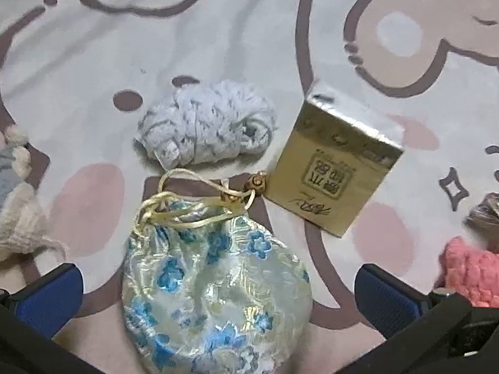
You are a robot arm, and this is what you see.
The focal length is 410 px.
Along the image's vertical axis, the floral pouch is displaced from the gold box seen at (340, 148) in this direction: down.
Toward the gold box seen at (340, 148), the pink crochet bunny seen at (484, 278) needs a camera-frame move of 9 cm to the left, 7 cm up and 1 cm forward.
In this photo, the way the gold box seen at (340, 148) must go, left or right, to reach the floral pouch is left.
